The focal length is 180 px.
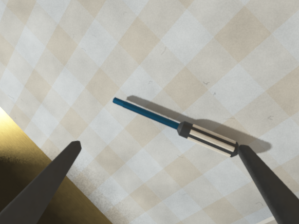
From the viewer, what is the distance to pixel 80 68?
165mm

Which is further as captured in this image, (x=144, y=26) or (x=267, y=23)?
(x=144, y=26)

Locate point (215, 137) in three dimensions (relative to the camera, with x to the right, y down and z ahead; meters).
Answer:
(0.050, 0.019, 0.133)

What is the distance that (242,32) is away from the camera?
12.0cm

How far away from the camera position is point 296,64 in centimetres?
11.5

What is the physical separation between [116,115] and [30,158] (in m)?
0.135

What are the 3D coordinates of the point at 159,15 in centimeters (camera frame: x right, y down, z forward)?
(0.7, -7.1, 13.3)

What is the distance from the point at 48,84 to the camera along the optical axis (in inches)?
7.14

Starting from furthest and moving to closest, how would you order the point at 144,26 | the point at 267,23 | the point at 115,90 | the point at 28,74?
the point at 28,74, the point at 115,90, the point at 144,26, the point at 267,23

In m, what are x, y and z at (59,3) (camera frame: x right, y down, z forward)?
(-0.075, -0.091, 0.155)

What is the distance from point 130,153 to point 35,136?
11.7 centimetres

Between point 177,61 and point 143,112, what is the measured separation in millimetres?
48

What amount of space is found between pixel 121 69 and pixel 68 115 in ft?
0.251

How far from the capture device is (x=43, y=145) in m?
0.207

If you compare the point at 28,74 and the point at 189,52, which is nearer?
the point at 189,52

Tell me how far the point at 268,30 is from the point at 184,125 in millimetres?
83

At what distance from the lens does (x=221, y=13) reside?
12.1 centimetres

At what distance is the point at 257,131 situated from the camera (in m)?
0.133

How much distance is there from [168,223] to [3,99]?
0.224m

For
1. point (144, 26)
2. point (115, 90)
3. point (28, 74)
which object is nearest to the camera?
point (144, 26)

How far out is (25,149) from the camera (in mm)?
217

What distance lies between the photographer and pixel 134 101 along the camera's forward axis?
0.157 metres
